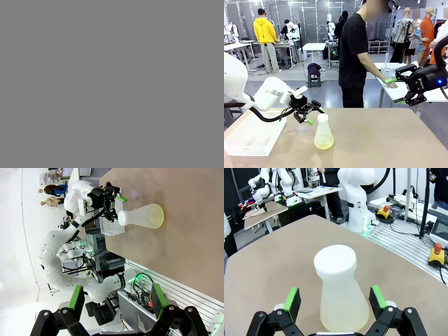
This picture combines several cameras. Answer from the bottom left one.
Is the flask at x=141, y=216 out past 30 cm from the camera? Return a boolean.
True

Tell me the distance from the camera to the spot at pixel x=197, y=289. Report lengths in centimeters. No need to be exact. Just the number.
37

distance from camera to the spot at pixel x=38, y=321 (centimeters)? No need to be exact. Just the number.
9

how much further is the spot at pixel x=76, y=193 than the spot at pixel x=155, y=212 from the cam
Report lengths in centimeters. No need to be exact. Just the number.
8

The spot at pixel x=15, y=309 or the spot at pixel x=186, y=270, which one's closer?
spot at pixel x=186, y=270

